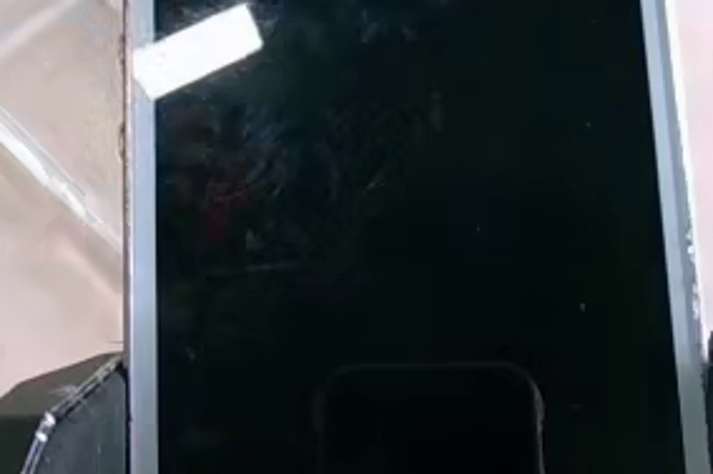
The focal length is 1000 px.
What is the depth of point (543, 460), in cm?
9.0
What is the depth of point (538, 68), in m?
0.099
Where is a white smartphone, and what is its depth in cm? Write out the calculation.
Position in the image: (420, 354)
Opposite edges: (130, 340), (699, 329)
Size in the image = sqrt((699 - 130)^2 + (340 - 329)^2) = 569 px
Physical size: about 5.4 cm
Depth = focal length * physical size / size in the image = 1000 * 5.4 / 569 = 9.5 cm
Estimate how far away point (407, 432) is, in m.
0.092
